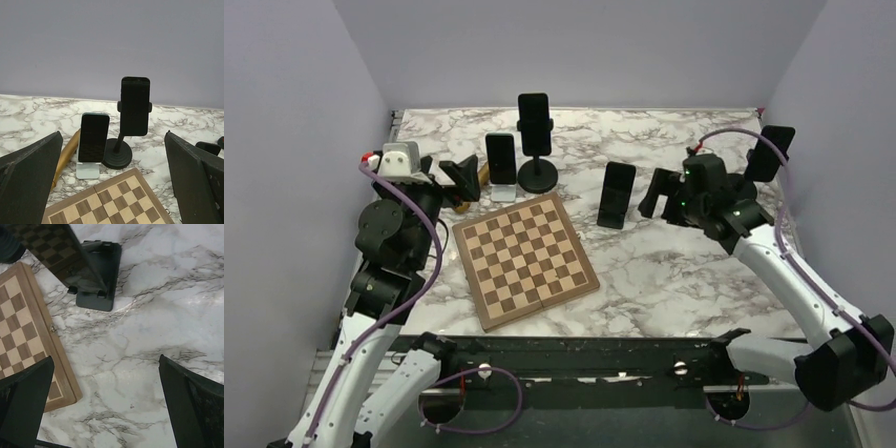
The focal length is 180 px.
1. From where this photo was taken, how far away is the wooden stick at <66, 154>? Tell me briefly.
Maybe 52.1 cm.
2. From where this photo was taken, how far away is the surface at <44, 90>? Tell me briefly.
Maybe 71.8 cm.
3. From where this photo was taken, how far away is the surface at <67, 45>? Tell me briefly.
Maybe 60.8 cm.
4. From where this photo was taken, how far away is the surface at <108, 138>? Tell me briefly.
Maybe 61.7 cm.
5. From where this photo was taken, how far away is the surface at <189, 19>? Tell me briefly.
Maybe 59.7 cm.
6. From where this photo was taken, how far away is the surface at <179, 49>? Tell me briefly.
Maybe 66.9 cm.
7. Estimate how far from the lens the surface at <157, 118> is. Tell me briefly.
Maybe 77.1 cm.
